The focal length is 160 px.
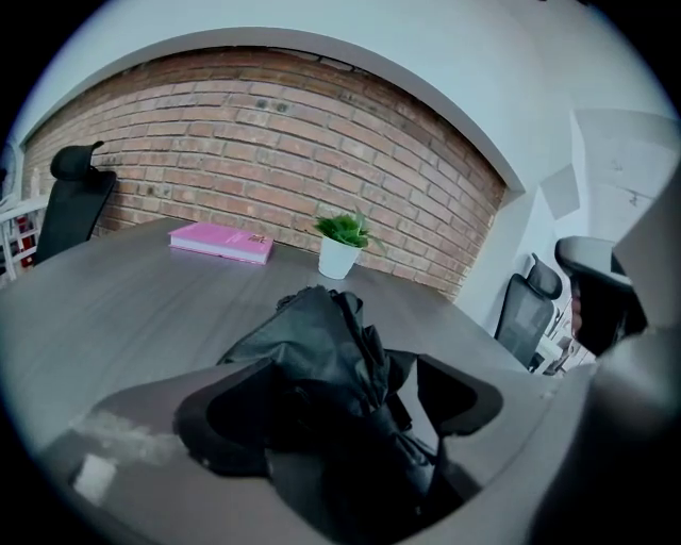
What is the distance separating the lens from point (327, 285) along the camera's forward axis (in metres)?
0.36

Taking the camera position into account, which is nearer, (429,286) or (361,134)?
(361,134)

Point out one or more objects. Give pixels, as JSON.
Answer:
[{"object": "black umbrella", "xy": [318, 350]}]

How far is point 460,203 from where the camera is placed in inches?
22.41

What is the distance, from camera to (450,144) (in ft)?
1.50

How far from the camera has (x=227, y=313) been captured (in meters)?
0.18

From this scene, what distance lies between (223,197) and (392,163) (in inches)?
22.56

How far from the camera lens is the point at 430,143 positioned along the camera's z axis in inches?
17.69

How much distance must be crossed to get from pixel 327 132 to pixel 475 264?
0.90 m

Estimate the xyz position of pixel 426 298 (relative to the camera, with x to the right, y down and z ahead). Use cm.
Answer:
(29.0, 7.4, 53.4)

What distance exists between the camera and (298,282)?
1.081ft

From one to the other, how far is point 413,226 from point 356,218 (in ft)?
1.06

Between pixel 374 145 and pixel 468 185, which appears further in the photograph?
pixel 468 185

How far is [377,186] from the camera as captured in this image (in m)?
0.50

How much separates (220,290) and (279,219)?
343 mm

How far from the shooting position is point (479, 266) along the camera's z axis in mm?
697

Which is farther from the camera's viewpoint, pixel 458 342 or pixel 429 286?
pixel 429 286

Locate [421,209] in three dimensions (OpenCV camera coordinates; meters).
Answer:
(0.296, -0.265, 0.555)
